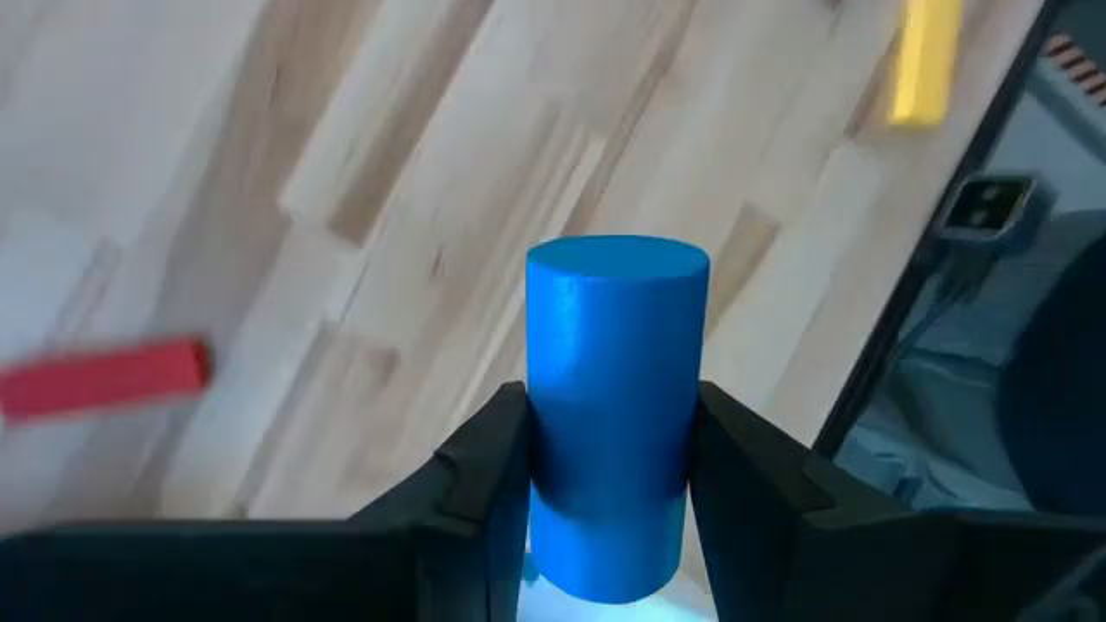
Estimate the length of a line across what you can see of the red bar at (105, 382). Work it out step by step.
True size ≈ 2.7 cm
Endpoints: (100, 349), (110, 408)
Apparent size = sqrt((110 - 100)^2 + (408 - 349)^2) = 60 px
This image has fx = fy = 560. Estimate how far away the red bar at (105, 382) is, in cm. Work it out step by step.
Depth = focal length * true size / apparent size = 560 * 2.7 / 60 = 25.2 cm
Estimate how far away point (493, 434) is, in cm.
8.2
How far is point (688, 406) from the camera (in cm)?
9.3
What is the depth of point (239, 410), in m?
0.275
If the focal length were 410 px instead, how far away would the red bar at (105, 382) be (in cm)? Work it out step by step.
Depth = focal length * true size / apparent size = 410 * 2.7 / 60 = 18.4 cm
